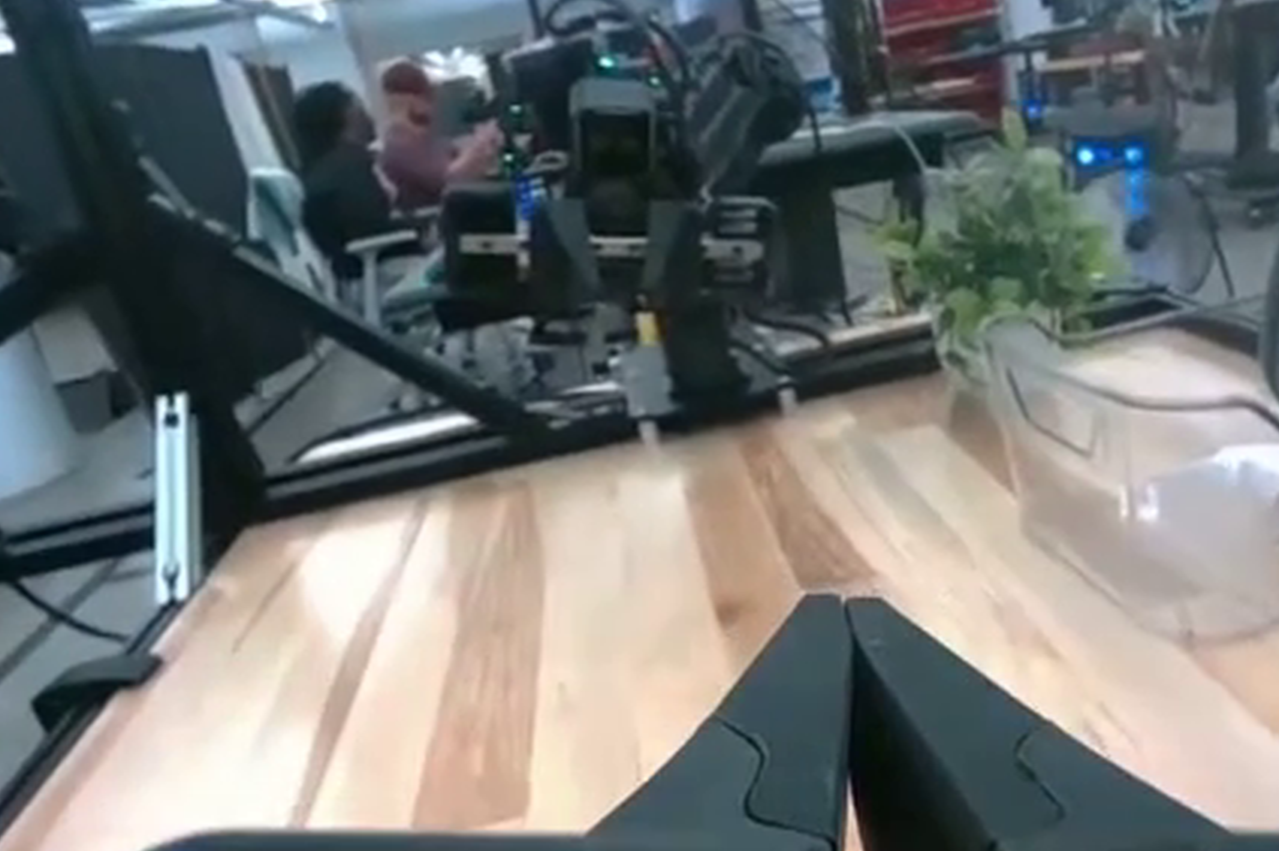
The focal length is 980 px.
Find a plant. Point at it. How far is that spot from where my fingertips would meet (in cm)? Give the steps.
Where the fingertips would meet: at (844, 629), depth ≈ 10.9 cm
Plant: at (1018, 261), depth ≈ 63.7 cm
Forward = object depth - fingertip depth = 63.7 - 10.9 = 52.8 cm
Right of the fingertips ≈ 16.5 cm
Down from the fingertips ≈ -15.0 cm
Distance = sqrt(forward^2 + right^2 + down^2) = sqrt(52.8^2 + 16.5^2 + (-15.0)^2) = 57.3 cm
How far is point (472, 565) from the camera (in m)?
0.59
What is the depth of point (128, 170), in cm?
66.4
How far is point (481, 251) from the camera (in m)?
0.55
